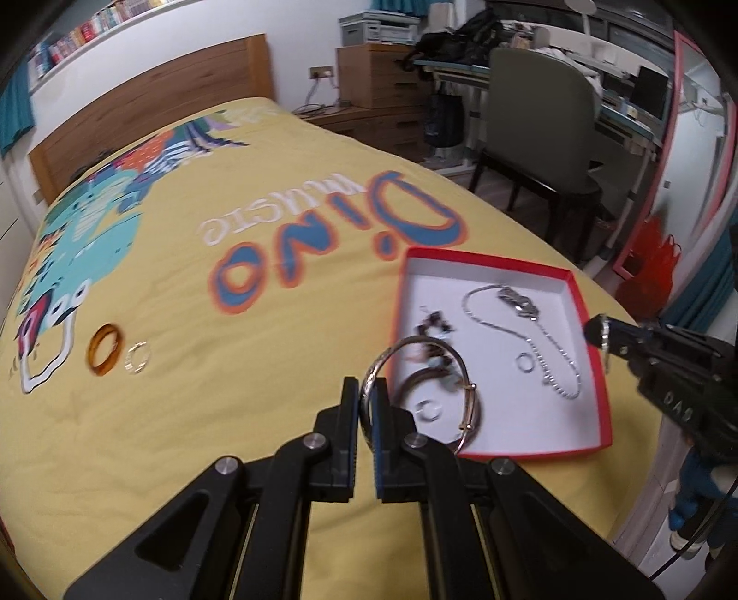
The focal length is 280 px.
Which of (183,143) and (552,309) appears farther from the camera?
(183,143)

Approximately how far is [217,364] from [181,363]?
48 mm

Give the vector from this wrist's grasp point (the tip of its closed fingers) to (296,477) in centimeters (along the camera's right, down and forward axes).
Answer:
(-1.6, 0.5, -7.3)

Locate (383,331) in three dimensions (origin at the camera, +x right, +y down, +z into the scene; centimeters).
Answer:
(1.7, 2.0, 27.5)

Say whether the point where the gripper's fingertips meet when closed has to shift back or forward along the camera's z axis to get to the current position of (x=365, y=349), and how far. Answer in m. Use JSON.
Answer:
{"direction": "forward", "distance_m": 0.134}

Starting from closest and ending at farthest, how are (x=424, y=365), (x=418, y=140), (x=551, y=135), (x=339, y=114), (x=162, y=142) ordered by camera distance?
(x=424, y=365), (x=551, y=135), (x=162, y=142), (x=339, y=114), (x=418, y=140)

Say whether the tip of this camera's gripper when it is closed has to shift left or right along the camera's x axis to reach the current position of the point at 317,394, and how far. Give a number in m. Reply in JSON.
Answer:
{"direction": "left", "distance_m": 0.041}

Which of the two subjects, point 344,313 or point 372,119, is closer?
point 344,313

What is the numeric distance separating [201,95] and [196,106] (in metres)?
0.072

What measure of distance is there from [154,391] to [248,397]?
0.118m

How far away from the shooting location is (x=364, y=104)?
1338 mm

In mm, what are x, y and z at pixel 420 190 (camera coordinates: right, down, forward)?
(95, -208, 452)

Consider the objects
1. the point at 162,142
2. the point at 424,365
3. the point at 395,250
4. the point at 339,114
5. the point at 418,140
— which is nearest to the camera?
the point at 424,365

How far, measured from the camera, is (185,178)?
1.951 ft

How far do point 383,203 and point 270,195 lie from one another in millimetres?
210

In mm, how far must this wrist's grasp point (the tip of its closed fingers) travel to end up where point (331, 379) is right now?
121

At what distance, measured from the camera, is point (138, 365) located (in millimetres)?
247

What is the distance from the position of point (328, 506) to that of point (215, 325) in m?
0.216

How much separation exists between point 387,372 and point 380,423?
16.2 cm

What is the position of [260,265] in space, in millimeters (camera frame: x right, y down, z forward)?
(-131, -57, 336)

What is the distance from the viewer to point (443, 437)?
20.9 cm

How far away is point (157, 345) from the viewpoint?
0.263m

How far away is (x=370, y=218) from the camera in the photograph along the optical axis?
15.12 inches

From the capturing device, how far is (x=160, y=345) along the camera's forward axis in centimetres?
26.4

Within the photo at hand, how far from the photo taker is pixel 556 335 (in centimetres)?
25.9

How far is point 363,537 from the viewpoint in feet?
0.531

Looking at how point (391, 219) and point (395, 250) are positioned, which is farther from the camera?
point (391, 219)
